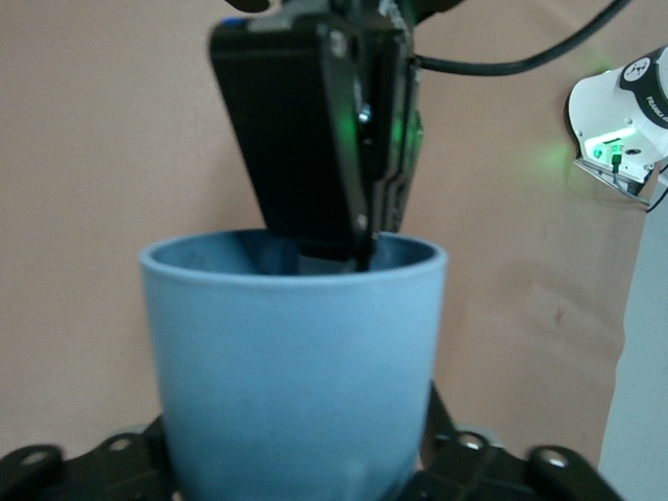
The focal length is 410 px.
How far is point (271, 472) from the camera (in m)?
0.09
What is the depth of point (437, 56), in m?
0.61
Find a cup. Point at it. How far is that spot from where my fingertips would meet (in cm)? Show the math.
Where the fingertips would meet: pixel (311, 407), depth ≈ 16.4 cm
Cup: pixel (293, 375), depth ≈ 8.1 cm
Ahead = object depth − fingertip depth = 8.1 − 16.4 = -8.3 cm
Right of the fingertips ≈ 0.2 cm
Down from the fingertips ≈ -3.8 cm
Total distance = √(ahead² + right² + down²) = √((-8.3)² + 0.2² + (-3.8)²) = 9.1 cm
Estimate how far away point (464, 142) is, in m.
0.63
